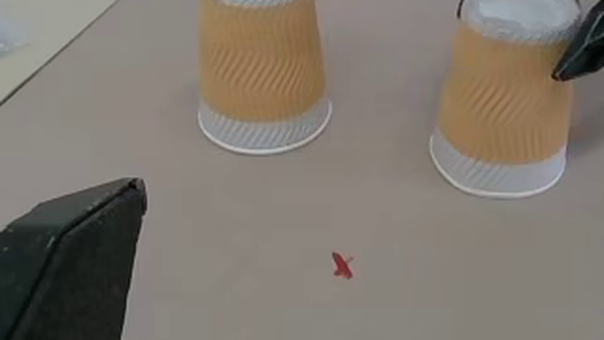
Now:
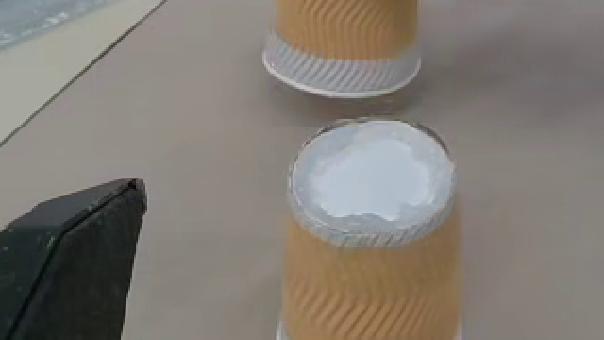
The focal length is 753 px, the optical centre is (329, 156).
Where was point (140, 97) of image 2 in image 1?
[35, 148]
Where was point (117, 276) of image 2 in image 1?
on the gripper
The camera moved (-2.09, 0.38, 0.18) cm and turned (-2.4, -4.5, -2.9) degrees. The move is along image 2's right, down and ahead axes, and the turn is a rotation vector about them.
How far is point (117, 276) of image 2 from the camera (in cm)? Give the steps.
Match in image 1: it moves with the camera, so can't triangulate
Depth ≈ 9.3 cm
